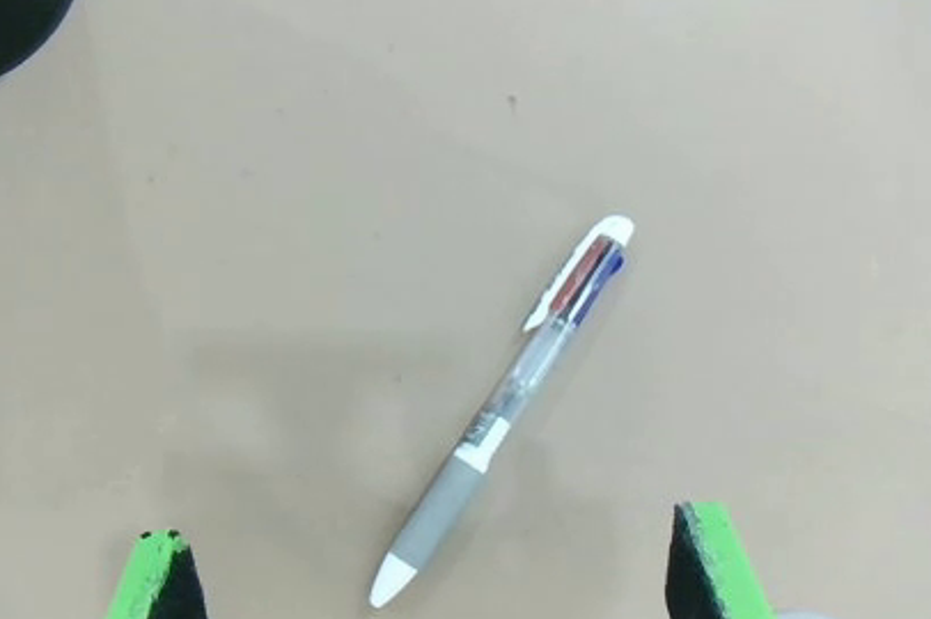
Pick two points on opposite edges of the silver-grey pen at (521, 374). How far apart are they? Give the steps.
True size ≈ 14.2 cm
Opposite edges: (371, 606), (623, 217)
Size in pixels = sqrt((623 - 371)^2 + (606 - 217)^2) = 463 px
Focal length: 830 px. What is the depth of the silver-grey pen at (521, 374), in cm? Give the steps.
Distance from the camera = focal length * true size / size in pixels = 830 * 14.2 / 463 = 25.5 cm
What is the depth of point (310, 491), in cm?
24.2
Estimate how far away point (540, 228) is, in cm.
25.8
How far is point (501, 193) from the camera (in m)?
0.26
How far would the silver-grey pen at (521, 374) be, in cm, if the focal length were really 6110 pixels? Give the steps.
Distance from the camera = focal length * true size / size in pixels = 6110 * 14.2 / 463 = 187.4 cm
